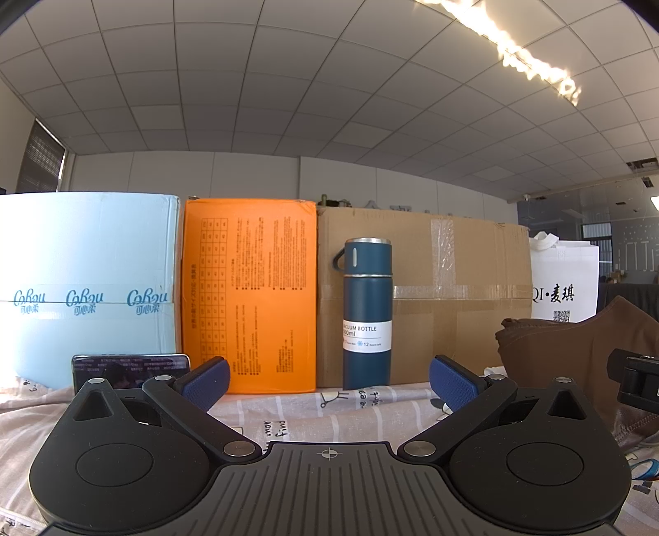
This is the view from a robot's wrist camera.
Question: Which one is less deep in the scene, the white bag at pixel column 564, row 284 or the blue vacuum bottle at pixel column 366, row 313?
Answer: The blue vacuum bottle

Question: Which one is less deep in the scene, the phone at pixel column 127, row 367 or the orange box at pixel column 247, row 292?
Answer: The phone

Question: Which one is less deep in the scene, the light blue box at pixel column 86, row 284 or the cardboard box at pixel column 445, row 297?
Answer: The light blue box

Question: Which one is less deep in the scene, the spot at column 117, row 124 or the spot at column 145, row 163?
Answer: The spot at column 117, row 124

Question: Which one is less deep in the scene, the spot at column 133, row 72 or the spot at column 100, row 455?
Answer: The spot at column 100, row 455

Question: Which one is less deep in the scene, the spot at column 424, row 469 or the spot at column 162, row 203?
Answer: The spot at column 424, row 469

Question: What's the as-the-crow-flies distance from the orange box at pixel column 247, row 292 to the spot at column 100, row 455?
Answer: ~0.373 metres

